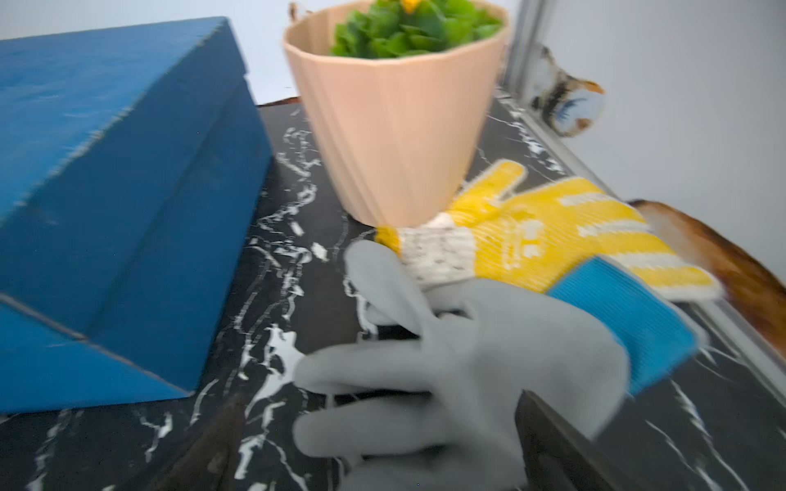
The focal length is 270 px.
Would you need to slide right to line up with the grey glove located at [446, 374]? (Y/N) Y
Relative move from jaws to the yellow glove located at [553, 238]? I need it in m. right 0.122 meters / up 0.006 meters / forward 0.117 meters
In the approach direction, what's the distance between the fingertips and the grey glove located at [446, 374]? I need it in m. 0.027 meters
